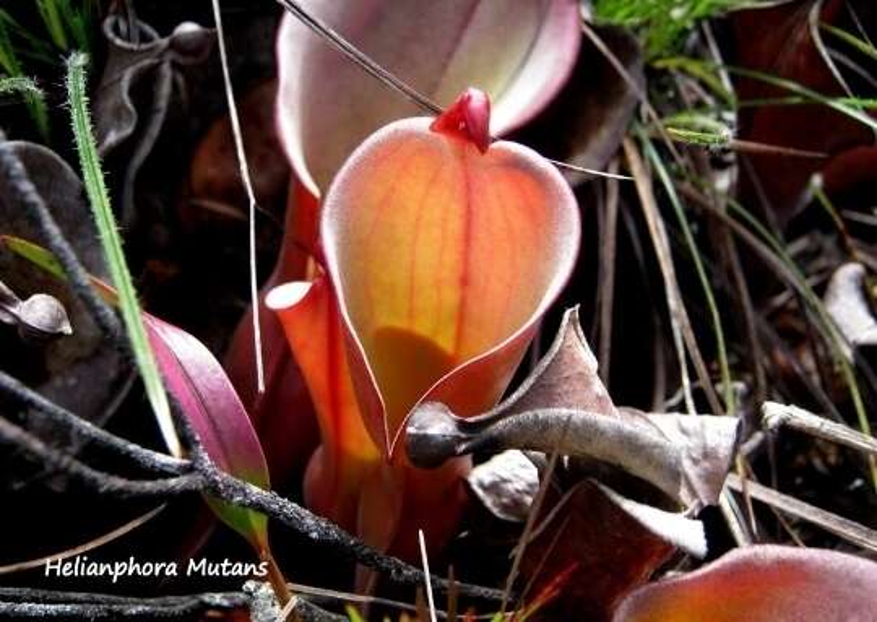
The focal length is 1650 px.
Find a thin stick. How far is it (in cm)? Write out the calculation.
Location: (671, 281)
Endpoints: (629, 138), (713, 411)
Span in pixels = sqrt((713 - 629)**2 + (411 - 138)**2) = 286 px
Actual span ~ 6.9 cm
Depth = focal length * actual span / span in pixels = 1650 * 6.9 / 286 = 39.8 cm
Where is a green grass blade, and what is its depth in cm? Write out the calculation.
Location: (116, 247)
Endpoints: (70, 59), (174, 452)
Span in pixels = sqrt((174 - 70)**2 + (452 - 59)**2) = 407 px
Actual span ~ 6.8 cm
Depth = focal length * actual span / span in pixels = 1650 * 6.8 / 407 = 27.6 cm
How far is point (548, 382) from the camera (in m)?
0.298
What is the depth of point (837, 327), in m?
0.404
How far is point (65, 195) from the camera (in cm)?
35.5
